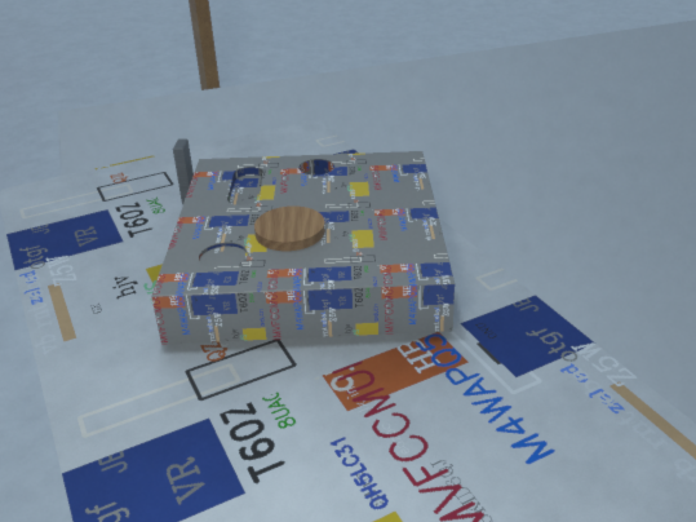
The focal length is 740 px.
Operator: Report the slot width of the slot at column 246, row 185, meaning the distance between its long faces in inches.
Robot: About 1.1 in
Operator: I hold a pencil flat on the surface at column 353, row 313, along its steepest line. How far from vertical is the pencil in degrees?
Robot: About 0°
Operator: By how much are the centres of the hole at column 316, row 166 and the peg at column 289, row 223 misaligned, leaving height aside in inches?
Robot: About 4.5 in
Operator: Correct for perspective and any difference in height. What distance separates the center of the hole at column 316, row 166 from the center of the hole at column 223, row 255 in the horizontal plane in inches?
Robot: About 6.2 in
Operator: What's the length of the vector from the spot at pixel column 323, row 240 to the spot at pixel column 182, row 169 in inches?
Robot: About 7.6 in
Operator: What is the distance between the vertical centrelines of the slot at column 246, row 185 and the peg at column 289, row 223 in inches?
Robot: About 3.6 in
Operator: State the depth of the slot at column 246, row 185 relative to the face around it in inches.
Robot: About 0.3 in
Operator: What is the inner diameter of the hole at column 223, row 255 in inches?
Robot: About 1.4 in
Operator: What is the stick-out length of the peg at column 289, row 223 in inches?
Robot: About 0.3 in
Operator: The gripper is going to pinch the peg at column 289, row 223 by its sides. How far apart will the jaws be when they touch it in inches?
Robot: About 2.1 in
